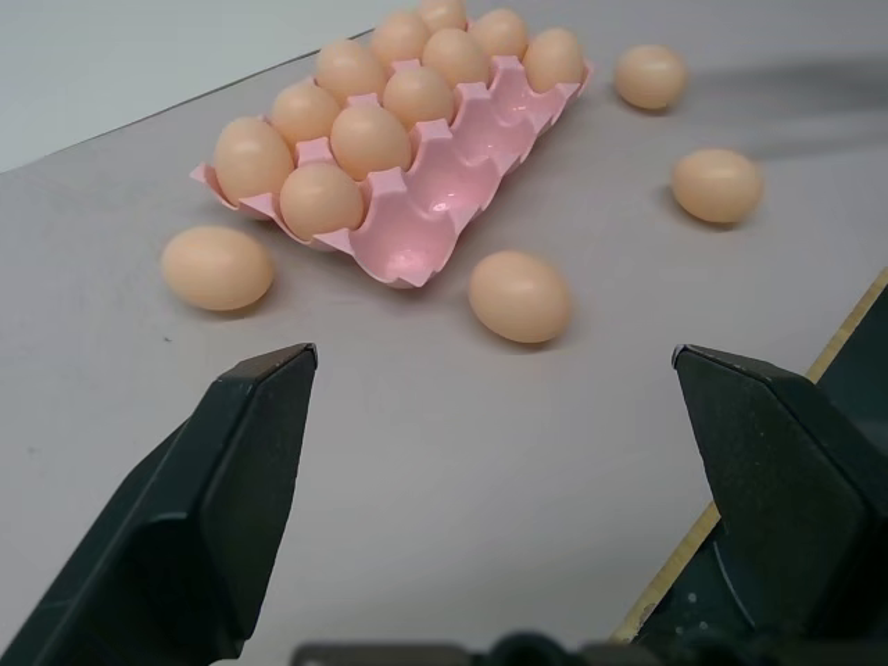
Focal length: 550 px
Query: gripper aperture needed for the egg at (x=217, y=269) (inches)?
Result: 1.8 inches
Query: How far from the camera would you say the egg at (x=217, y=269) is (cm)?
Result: 23.1 centimeters
